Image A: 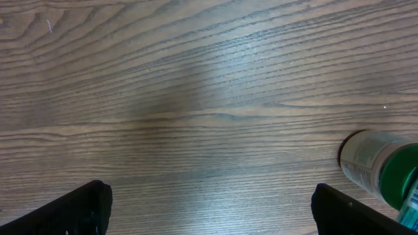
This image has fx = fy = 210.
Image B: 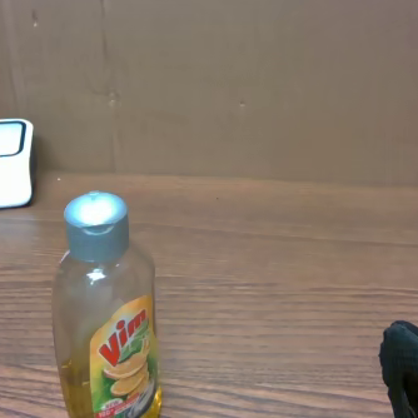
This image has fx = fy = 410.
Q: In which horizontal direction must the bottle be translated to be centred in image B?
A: right
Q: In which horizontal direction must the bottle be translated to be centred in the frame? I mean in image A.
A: left
